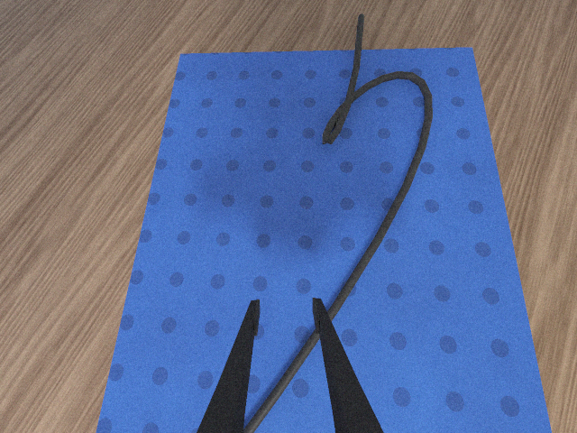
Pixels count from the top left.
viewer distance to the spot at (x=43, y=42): 0.224 metres
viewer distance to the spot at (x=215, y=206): 0.167 metres
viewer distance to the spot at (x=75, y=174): 0.182 metres
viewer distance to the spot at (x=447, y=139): 0.169 metres
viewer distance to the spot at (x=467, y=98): 0.177 metres
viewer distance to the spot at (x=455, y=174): 0.161 metres
